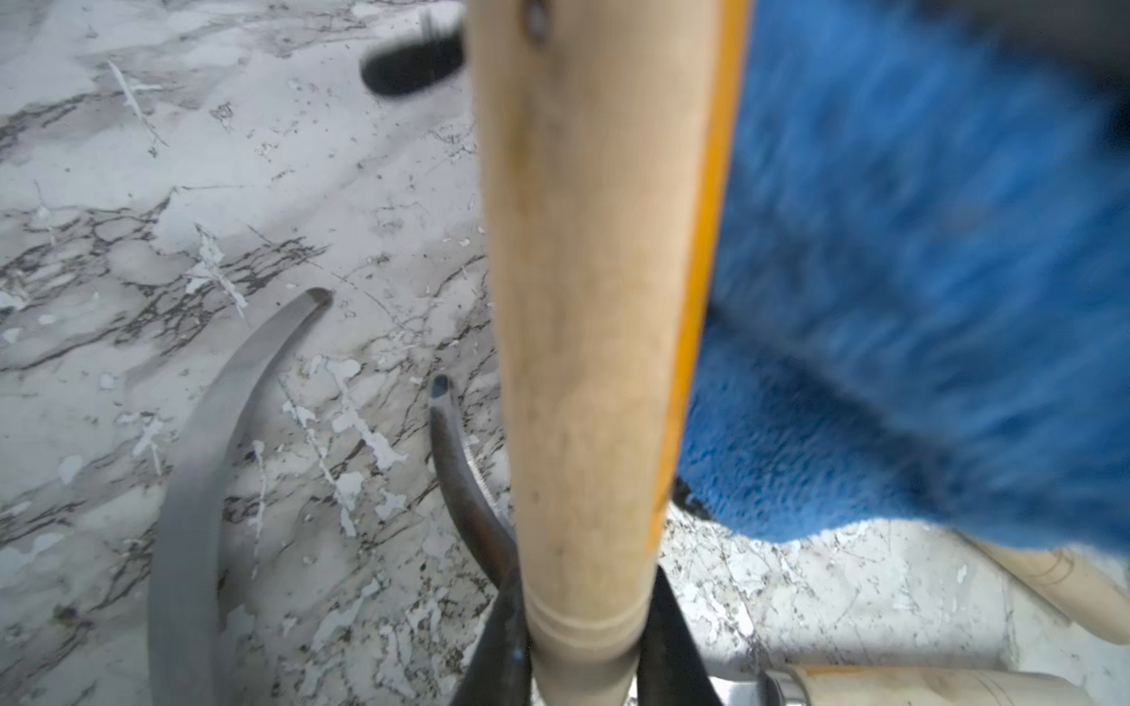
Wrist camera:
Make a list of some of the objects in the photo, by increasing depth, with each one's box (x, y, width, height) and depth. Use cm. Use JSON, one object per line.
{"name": "curved metal tool", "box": [148, 288, 184, 418], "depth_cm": 11.1}
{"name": "curved metal tool", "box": [429, 374, 89, 213], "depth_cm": 13.3}

